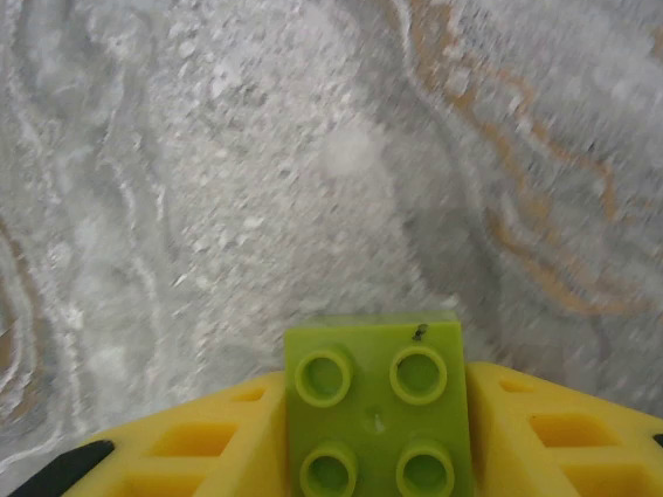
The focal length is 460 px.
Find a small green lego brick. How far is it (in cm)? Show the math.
Pixel: (378, 400)
Endpoints: (288, 411), (466, 403)
Size in pixels = sqrt((466 - 288)**2 + (411 - 403)**2) = 178 px
True size ~ 3.0 cm
Depth = focal length * true size / size in pixels = 460 * 3.0 / 178 = 7.8 cm
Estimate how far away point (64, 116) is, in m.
0.111
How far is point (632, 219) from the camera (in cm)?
9.4
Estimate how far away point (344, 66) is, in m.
0.104
